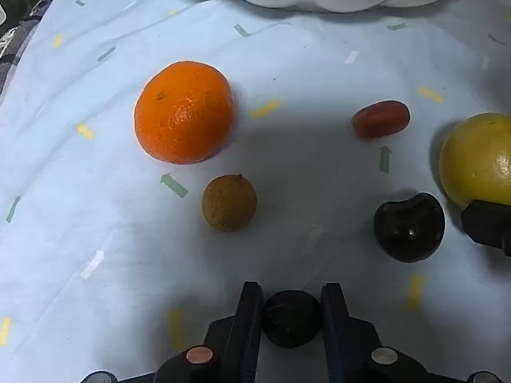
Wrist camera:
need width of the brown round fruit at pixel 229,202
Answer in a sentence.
A gripper closing on the brown round fruit at pixel 229,202 needs an opening of about 21 millimetres.
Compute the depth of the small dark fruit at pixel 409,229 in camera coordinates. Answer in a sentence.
The depth of the small dark fruit at pixel 409,229 is 117 millimetres.
